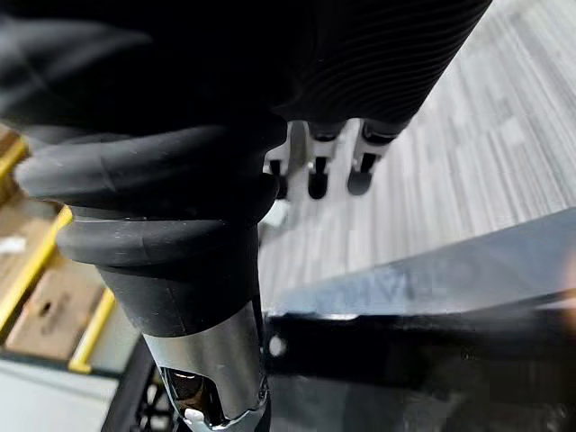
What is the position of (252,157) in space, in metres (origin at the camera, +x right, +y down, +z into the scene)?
(-0.007, -0.017, 0.067)

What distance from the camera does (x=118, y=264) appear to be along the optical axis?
6.3 cm

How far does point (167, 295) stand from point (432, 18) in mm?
98

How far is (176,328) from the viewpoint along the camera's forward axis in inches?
3.19

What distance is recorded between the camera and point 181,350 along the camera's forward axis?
0.09 meters

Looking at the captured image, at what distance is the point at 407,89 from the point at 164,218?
8.6cm

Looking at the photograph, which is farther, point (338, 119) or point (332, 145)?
point (332, 145)

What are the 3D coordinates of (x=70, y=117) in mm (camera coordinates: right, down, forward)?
(-38, -20, 48)

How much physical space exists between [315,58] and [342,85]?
20 mm

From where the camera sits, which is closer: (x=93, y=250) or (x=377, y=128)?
(x=93, y=250)

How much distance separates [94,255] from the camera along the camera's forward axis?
6.1 centimetres

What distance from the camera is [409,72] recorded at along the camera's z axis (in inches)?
3.22

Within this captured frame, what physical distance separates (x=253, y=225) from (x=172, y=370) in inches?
2.29

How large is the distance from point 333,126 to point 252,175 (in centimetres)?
7.2

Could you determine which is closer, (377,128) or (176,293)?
(176,293)

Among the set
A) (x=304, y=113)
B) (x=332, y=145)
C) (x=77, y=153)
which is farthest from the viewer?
(x=332, y=145)

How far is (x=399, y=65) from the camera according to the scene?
0.08 metres

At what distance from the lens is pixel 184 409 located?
10.0cm

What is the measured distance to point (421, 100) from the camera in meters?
0.10

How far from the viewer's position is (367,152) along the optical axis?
6.03 inches

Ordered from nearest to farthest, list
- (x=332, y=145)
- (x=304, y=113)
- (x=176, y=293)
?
(x=176, y=293), (x=304, y=113), (x=332, y=145)

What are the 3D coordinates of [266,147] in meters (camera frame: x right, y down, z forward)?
(-0.004, -0.021, 0.070)
